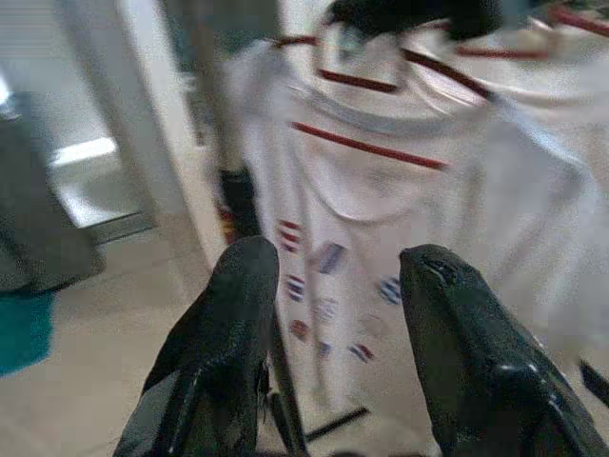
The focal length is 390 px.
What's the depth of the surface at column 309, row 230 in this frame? 18.0 in
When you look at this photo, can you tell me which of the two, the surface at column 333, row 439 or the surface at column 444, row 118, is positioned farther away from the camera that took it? The surface at column 333, row 439
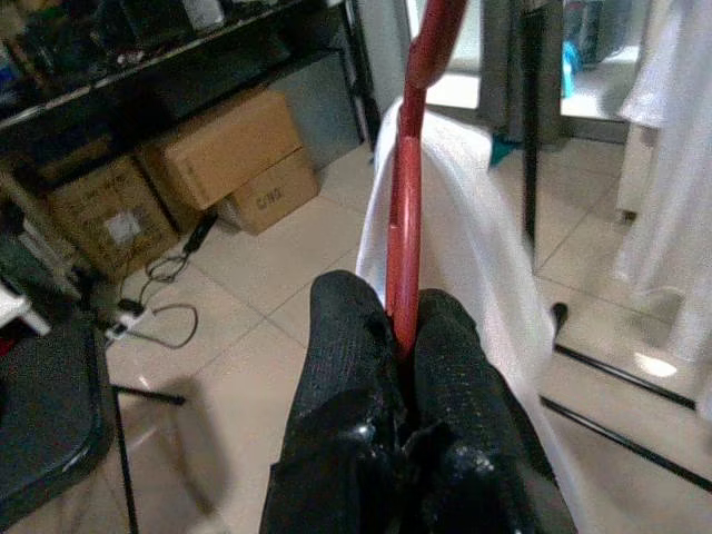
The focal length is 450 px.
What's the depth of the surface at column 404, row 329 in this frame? 2.9 in
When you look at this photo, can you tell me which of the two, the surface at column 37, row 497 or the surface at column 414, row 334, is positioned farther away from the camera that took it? The surface at column 37, row 497
